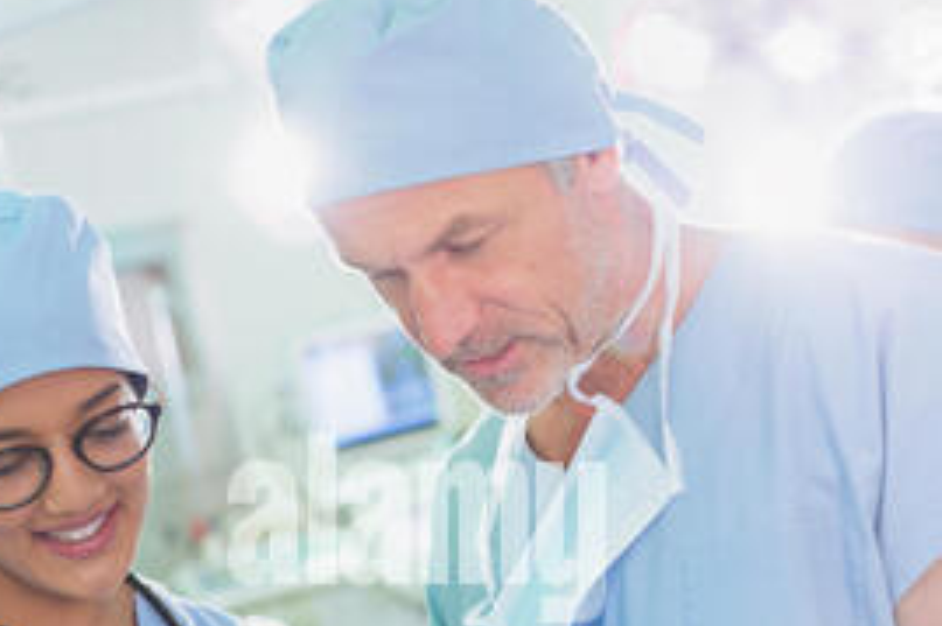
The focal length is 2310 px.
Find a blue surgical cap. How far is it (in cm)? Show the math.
Location: (442, 82)
Edges: (267, 68), (698, 131)
Size in pixels = √((698 − 267)² + (131 − 68)²) = 436 px
Real size ≈ 27.4 cm
Distance = focal length × real size ÷ size in pixels = 2310 × 27.4 ÷ 436 = 145.2 cm
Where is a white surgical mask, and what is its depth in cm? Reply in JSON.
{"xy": [579, 505], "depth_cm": 149.8}
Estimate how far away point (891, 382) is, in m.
1.396
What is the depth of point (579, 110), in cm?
144.8
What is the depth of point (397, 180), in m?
1.435
